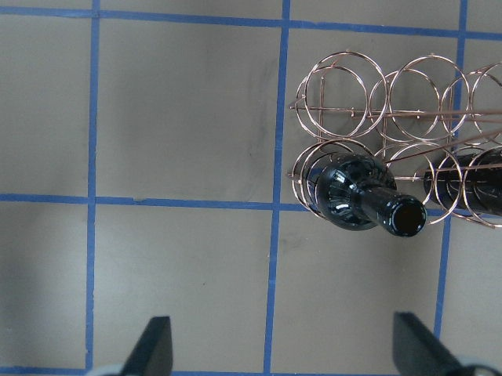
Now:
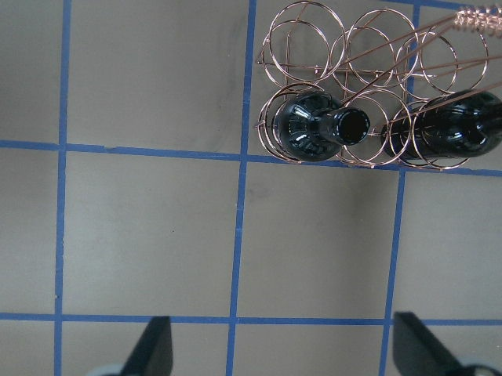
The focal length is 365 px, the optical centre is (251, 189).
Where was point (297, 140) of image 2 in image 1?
[337, 208]
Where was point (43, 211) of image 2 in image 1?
[73, 265]
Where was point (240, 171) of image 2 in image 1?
[272, 220]
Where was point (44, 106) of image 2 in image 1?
[73, 160]
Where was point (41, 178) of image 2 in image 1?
[71, 232]
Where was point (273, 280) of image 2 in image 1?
[309, 334]
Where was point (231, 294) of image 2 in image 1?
[265, 349]
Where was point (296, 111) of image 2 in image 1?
[338, 177]
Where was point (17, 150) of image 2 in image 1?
[47, 205]
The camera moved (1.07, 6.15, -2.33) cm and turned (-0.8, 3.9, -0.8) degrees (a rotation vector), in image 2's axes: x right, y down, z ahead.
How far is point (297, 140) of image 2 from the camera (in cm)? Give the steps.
Same point in image 1: (337, 208)
Lens distortion: small
Without the rotation = (337, 208) rotated by (0.8, -3.9, 0.8) degrees = (311, 204)
Disparity in y = 204 - 140 = 64 px
Pixels from centre = 204 - 189 = 15 px
Depth = (focal length · move down - pixels from centre · move ahead) / disparity = (365 · 6.15 - 15 · (-2.33)) / 64 = (2244.75 - (-34.95)) / 64 = 2279.7 / 64 = 35.6 cm
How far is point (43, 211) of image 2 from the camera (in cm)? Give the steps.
Same point in image 1: (73, 265)
Lens distortion: small
Without the rotation = (73, 265) rotated by (0.8, -3.9, 0.8) degrees = (41, 260)
Disparity in y = 260 - 211 = 49 px
Pixels from centre = 260 - 189 = 71 px
Depth = (focal length · move down - pixels from centre · move ahead) / disparity = (365 · 6.15 - 71 · (-2.33)) / 49 = (2244.75 - (-165.43)) / 49 = 2410.18 / 49 = 49.2 cm
